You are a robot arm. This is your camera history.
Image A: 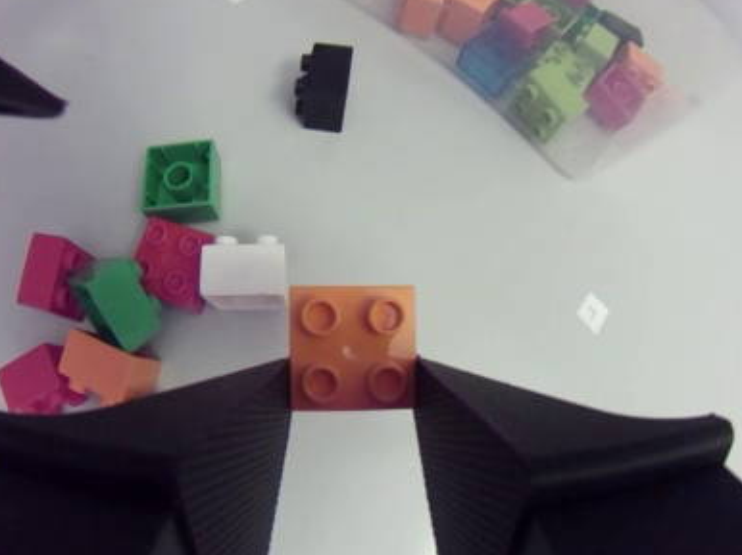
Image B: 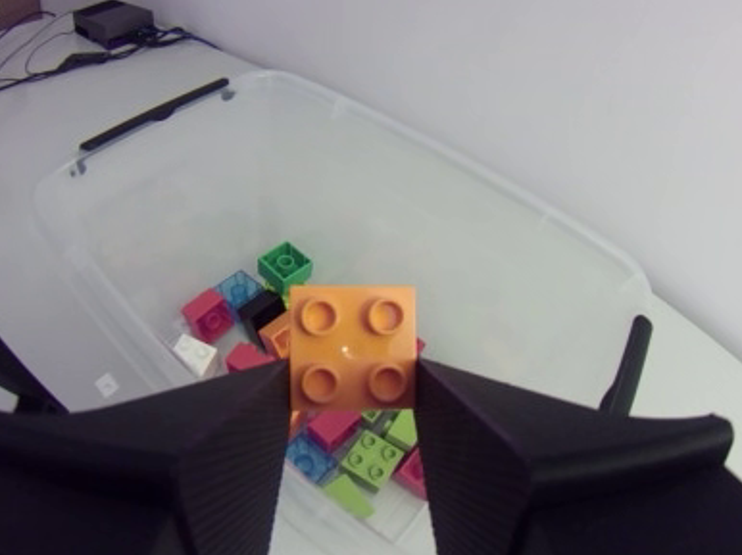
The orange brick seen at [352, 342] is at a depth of 10 cm.
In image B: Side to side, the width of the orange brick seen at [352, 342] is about 3 cm.
